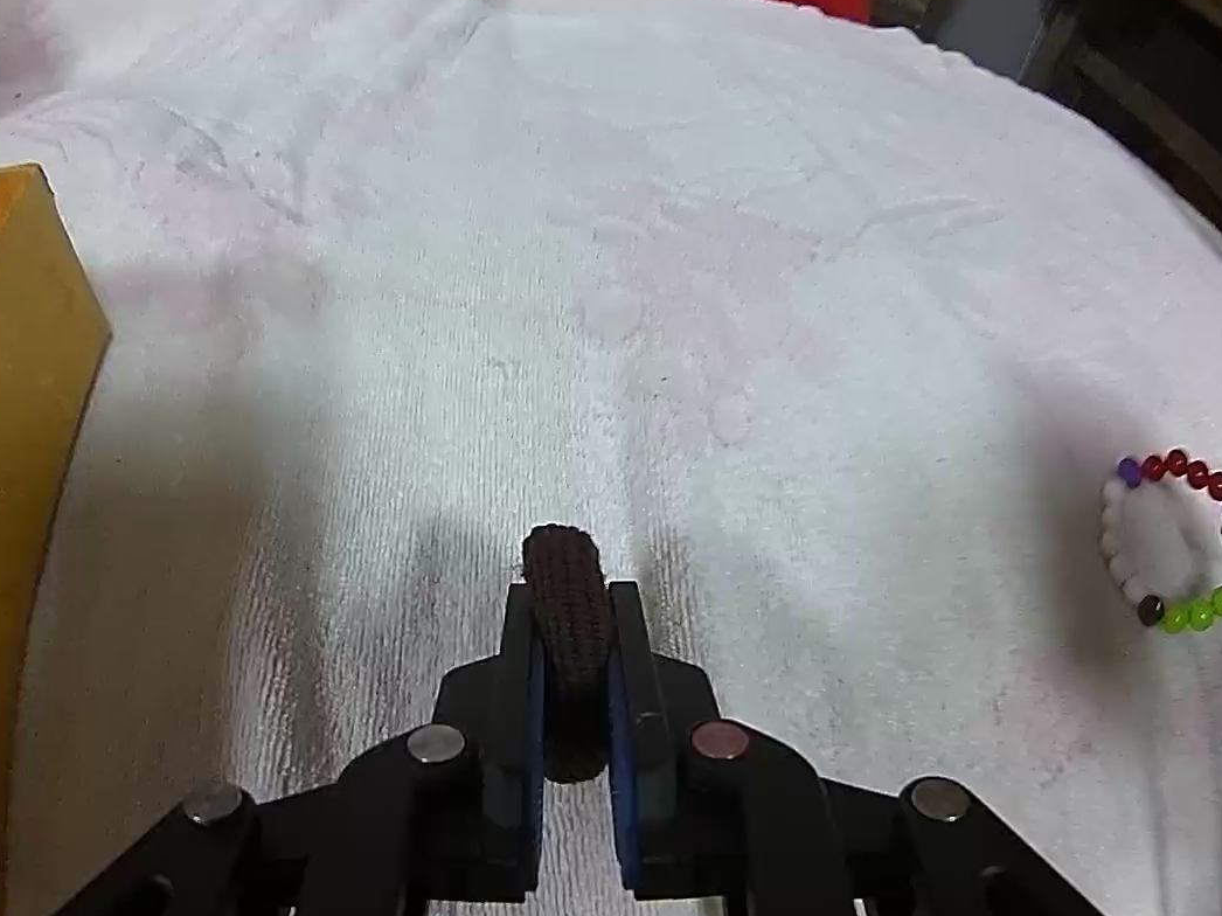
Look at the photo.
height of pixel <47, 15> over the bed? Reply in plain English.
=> Its height is 1.5 cm.
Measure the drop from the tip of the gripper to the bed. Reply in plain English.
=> I'd estimate 2.8 cm.
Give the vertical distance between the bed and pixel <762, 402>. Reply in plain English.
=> It's 0.0 cm up.
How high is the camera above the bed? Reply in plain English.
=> It's 15.1 cm up.
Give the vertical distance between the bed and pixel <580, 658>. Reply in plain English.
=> Its height is 5.3 cm.
